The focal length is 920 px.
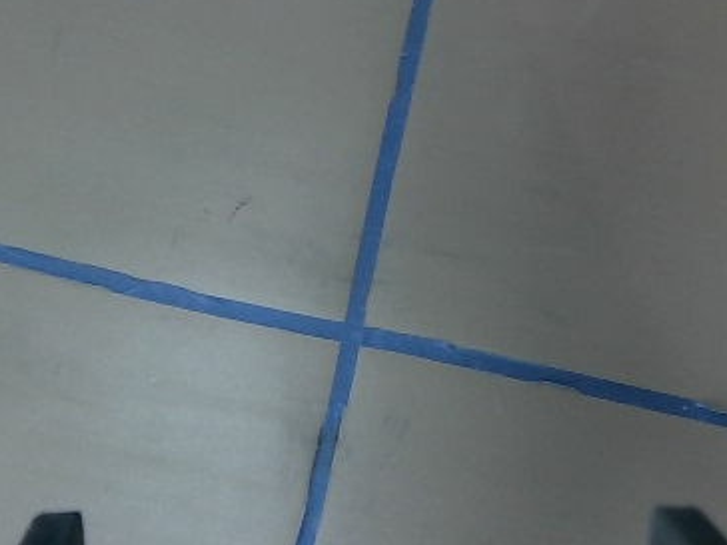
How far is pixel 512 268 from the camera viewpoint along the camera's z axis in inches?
18.82

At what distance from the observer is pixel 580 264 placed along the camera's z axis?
18.83 inches

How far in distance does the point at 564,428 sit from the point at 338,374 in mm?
117

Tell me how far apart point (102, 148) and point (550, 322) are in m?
0.246

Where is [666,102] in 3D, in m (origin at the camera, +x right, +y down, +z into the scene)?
(0.151, -0.086, 0.471)

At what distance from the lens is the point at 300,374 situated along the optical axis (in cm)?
48.2

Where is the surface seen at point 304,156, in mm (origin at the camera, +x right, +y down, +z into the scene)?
(-30, -59, 470)

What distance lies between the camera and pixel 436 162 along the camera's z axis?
0.472 meters

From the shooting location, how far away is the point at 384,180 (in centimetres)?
47.2

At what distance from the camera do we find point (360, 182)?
1.549 feet

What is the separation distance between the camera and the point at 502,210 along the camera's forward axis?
0.475 meters

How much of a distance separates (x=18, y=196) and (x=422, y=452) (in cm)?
24.8

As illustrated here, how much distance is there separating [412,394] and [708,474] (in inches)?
6.03

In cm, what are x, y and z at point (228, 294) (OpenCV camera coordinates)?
(-7.0, 1.1, 47.7)

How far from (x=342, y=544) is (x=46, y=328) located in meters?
0.190

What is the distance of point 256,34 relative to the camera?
46.4 cm

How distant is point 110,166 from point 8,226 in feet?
0.206

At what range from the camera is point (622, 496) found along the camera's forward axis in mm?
490
